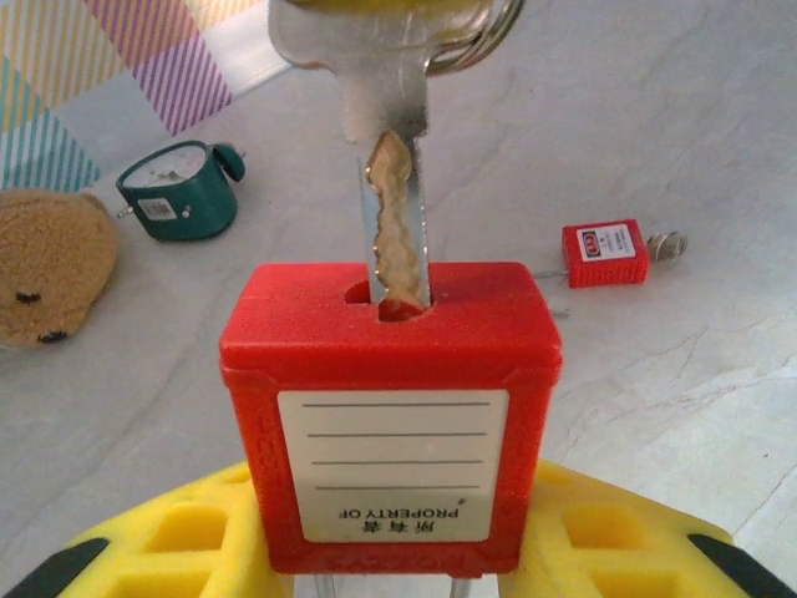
Which sits closer to the camera, the teddy bear or the key, in this frame?
the key
Which of the red padlock and the teal alarm clock is at the front, depth-wise?
the red padlock
From this photo, how wide is the teal alarm clock?
approx. 0.102 metres
